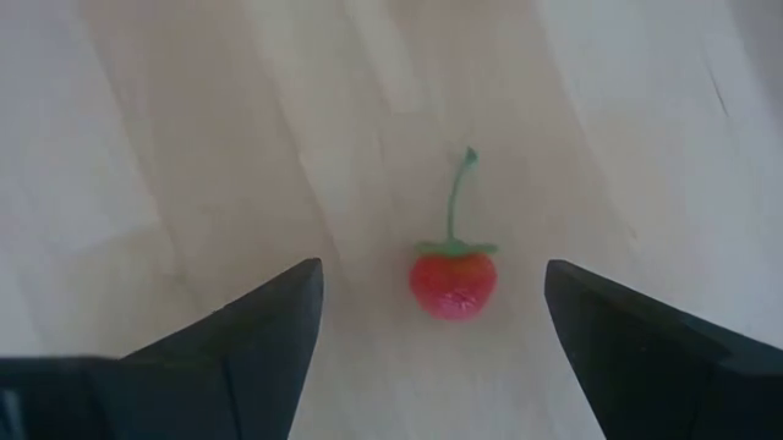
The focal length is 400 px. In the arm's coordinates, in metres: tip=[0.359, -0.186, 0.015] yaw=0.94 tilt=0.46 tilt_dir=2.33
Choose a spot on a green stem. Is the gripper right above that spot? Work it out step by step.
Green stem: pixel (452, 247)
Going straight down, the gripper lands at: (418, 284)
Gap right in the picture ≈ 0.012 m
Gap up in the picture ≈ 0.012 m
Picture right, in the arm's axes = (cos(yaw), sin(yaw)) = (cos(0.94), sin(0.94)) = (0.590, 0.808)
Picture up, in the arm's axes = (-sin(yaw), cos(yaw)) = (-0.808, 0.590)
Move = gap right × picture right + gap up × picture up = 0.012 × (0.590, 0.808) + 0.012 × (-0.808, 0.590) = (-0.003, 0.017) m
Target = tip + move = (0.359, -0.186) + (-0.003, 0.017) = (0.356, -0.169) m
Distance to move = √((-0.003)² + 0.017²) = 0.017 m
Lined up (within 0.02 m)? 0.017 < 0.02, so yes
